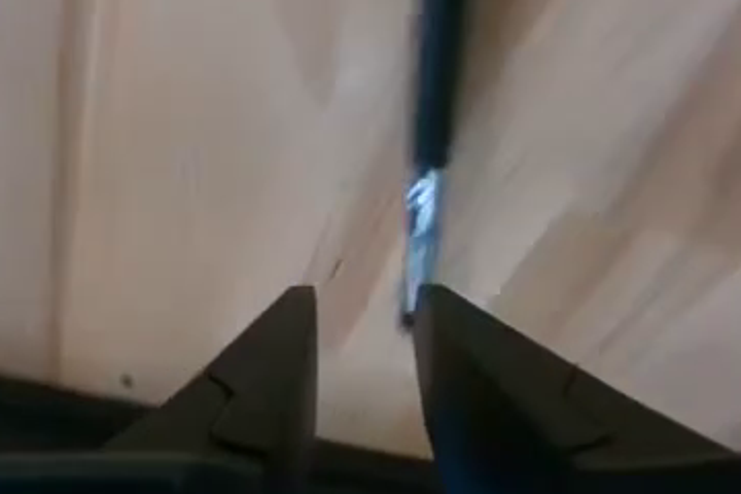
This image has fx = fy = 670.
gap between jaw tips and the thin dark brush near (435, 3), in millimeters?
Roughly 51 mm.
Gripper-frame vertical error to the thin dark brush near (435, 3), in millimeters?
48 mm up.
